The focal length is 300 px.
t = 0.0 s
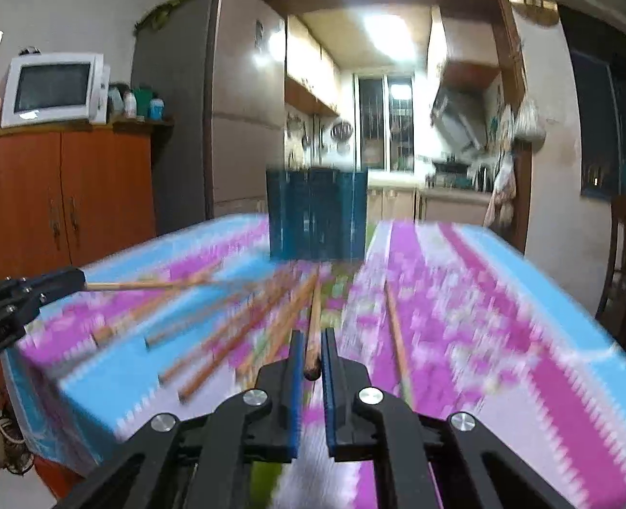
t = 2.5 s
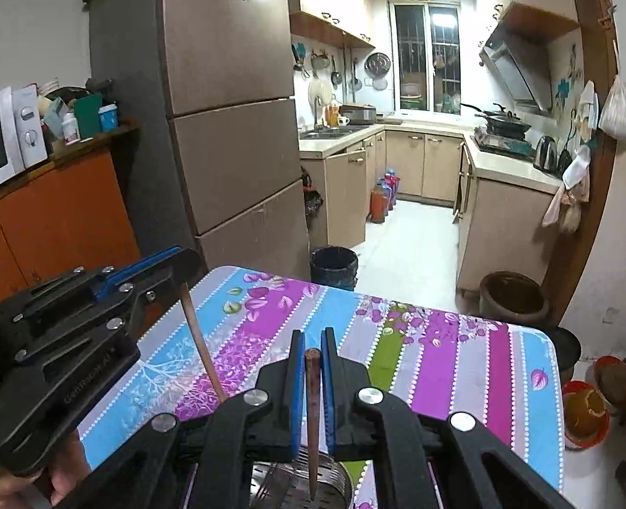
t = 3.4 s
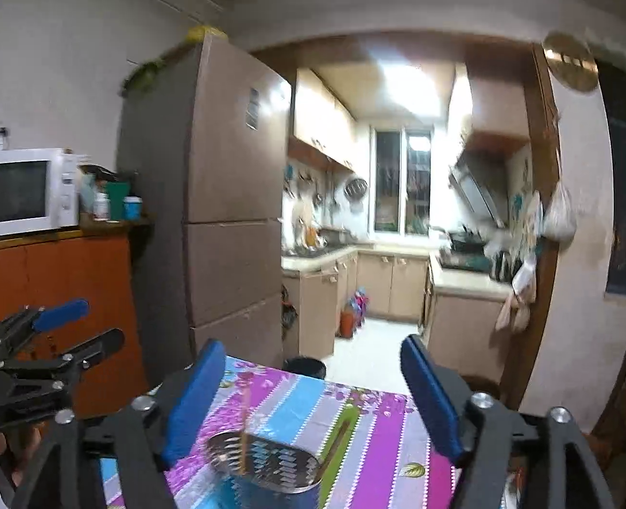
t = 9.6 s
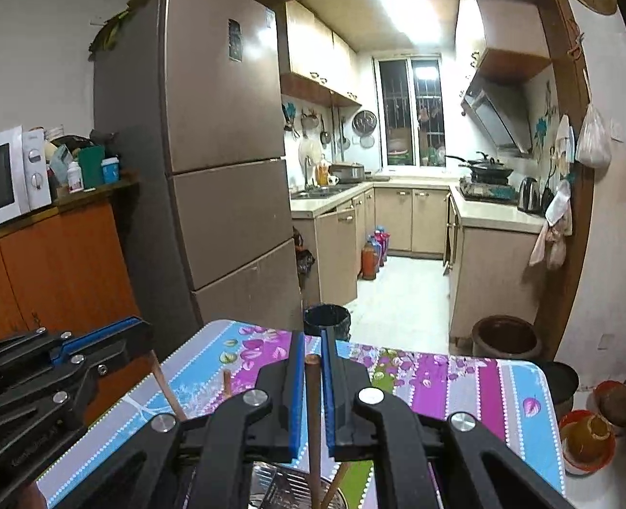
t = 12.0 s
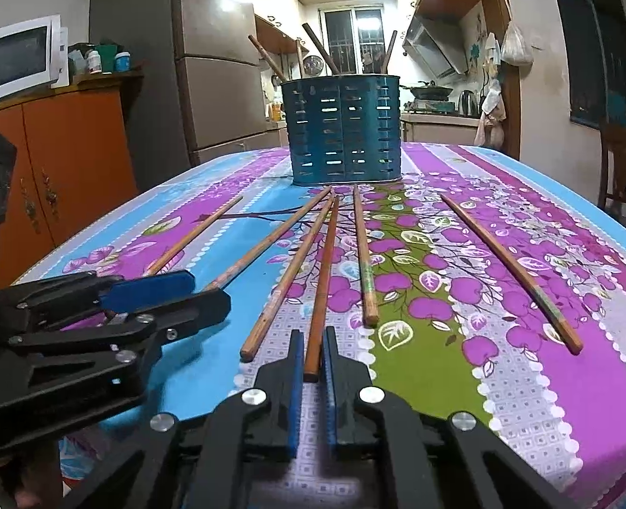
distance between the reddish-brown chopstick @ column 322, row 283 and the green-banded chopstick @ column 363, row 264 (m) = 0.031
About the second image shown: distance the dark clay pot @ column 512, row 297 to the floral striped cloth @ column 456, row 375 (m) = 1.196
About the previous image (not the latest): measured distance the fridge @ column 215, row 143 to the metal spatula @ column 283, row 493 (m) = 0.883
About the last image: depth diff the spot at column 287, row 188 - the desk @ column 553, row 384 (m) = 0.290
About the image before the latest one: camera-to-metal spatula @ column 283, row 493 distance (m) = 0.230
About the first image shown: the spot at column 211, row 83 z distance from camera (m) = 0.922
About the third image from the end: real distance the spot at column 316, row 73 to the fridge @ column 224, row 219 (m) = 1.842
